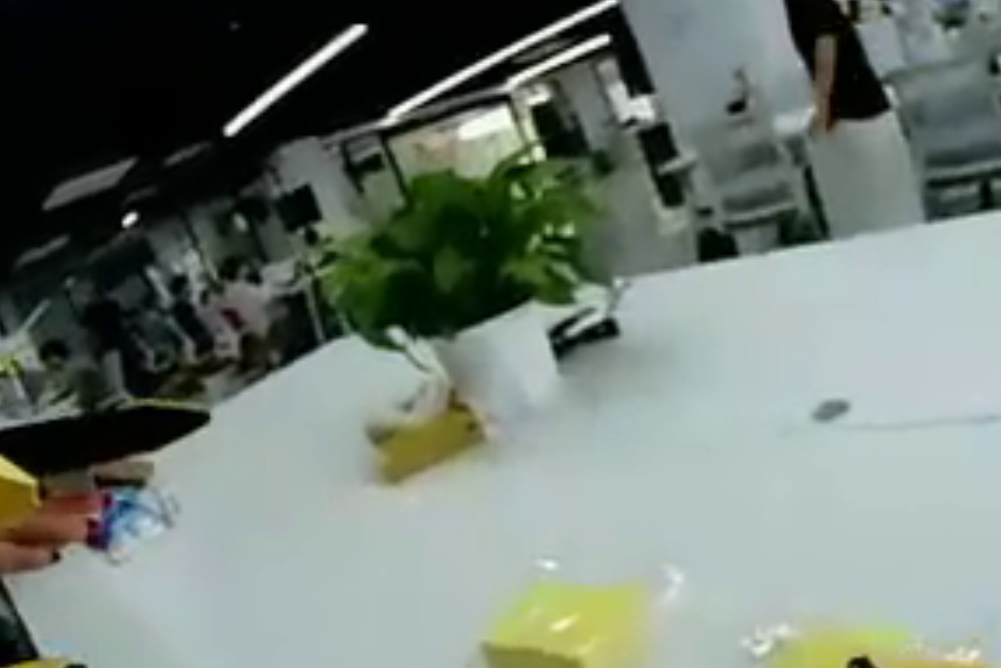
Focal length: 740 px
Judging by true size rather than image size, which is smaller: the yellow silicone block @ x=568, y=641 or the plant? The yellow silicone block.
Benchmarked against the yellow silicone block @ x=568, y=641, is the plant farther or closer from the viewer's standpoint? Farther.
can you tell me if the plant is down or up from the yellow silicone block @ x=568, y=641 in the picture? Up.
